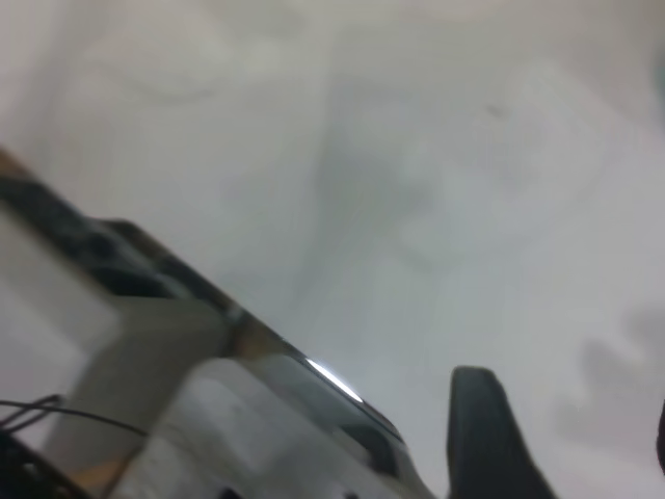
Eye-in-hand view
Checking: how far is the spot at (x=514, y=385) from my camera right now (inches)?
Approx. 17.6 in.
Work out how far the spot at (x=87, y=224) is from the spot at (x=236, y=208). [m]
Approx. 0.169 m.
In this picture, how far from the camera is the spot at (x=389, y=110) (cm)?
Approx. 50.9 cm.
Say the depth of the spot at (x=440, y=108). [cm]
Approx. 49.1 cm.
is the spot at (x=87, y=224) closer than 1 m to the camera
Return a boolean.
True
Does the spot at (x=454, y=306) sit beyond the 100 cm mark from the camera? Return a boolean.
False
